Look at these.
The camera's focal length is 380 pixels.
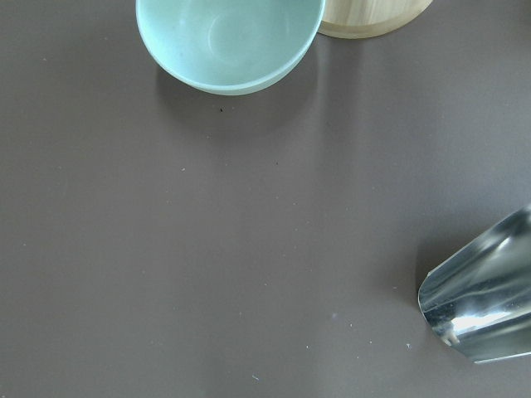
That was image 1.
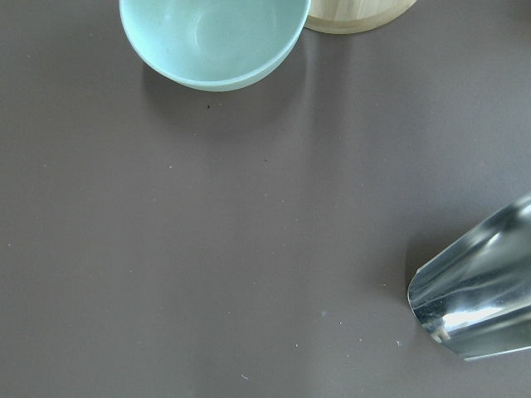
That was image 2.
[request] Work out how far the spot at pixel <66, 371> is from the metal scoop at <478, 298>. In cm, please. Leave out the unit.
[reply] 32.1
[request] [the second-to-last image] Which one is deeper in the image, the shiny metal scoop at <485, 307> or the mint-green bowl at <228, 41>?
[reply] mint-green bowl
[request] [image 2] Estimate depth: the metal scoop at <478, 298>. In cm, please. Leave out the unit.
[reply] 26.8
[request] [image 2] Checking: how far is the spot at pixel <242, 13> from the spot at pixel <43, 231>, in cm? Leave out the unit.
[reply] 24.5
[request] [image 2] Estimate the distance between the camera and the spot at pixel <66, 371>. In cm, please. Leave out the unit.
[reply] 31.0
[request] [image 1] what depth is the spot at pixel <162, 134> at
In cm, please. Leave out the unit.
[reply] 32.4
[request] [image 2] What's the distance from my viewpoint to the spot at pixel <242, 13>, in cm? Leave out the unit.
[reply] 31.2
